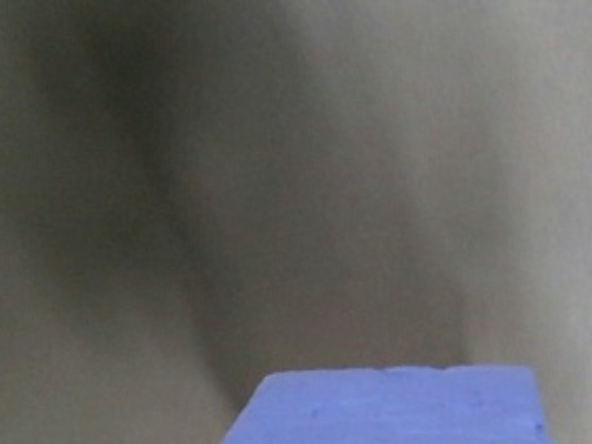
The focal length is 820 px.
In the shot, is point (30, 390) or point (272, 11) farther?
point (30, 390)

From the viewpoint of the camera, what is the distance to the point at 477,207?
8.66 inches

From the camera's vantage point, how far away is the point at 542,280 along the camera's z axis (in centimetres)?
21.6

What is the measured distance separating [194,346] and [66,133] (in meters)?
0.071

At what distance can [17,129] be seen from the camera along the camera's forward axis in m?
0.252

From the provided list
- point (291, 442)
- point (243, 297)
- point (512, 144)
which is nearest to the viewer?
point (291, 442)

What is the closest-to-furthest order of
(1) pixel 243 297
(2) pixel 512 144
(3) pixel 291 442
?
1. (3) pixel 291 442
2. (2) pixel 512 144
3. (1) pixel 243 297

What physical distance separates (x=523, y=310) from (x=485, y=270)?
1.5cm

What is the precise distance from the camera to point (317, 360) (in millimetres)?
232

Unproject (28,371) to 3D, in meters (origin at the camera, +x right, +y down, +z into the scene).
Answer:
(-0.077, 0.044, 0.254)

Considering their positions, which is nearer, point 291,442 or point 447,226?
point 291,442

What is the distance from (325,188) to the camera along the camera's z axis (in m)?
0.230

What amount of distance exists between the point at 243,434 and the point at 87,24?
14.3 centimetres

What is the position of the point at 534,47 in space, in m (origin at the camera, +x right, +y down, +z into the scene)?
(0.064, -0.047, 0.215)

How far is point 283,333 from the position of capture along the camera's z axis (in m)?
0.235

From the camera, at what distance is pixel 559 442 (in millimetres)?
216

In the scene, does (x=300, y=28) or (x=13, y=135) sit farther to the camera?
(x=13, y=135)

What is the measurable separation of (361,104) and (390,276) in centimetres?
4.8

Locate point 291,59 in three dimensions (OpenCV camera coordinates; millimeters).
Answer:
(0, -45, 232)

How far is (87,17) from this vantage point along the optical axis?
24.6 cm

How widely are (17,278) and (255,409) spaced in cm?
11.7

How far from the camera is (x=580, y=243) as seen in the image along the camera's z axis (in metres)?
0.213

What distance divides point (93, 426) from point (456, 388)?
4.98 inches
